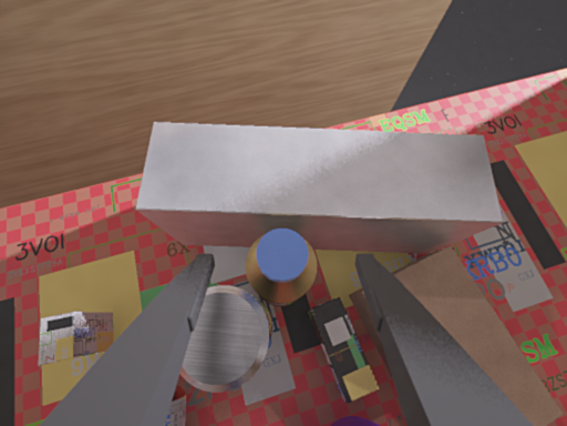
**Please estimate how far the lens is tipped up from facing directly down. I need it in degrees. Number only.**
19

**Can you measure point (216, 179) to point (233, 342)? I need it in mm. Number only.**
110

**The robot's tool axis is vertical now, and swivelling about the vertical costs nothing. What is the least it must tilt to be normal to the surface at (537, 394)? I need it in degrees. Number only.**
0

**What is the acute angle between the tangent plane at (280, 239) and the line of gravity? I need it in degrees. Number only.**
90

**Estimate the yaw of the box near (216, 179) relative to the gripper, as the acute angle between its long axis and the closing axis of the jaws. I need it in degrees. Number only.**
2

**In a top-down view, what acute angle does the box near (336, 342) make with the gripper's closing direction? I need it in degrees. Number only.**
69

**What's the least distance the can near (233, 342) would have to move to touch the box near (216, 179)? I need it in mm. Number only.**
51

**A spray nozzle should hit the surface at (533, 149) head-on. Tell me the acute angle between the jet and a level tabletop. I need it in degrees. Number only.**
90

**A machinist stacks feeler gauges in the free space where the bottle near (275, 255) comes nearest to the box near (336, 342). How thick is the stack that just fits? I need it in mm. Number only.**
14

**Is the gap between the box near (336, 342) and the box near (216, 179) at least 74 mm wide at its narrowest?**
no

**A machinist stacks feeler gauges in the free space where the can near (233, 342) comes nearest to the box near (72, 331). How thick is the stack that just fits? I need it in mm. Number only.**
95

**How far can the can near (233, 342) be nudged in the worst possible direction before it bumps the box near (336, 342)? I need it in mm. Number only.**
36

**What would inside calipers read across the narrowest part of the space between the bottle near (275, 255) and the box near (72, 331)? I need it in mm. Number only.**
138

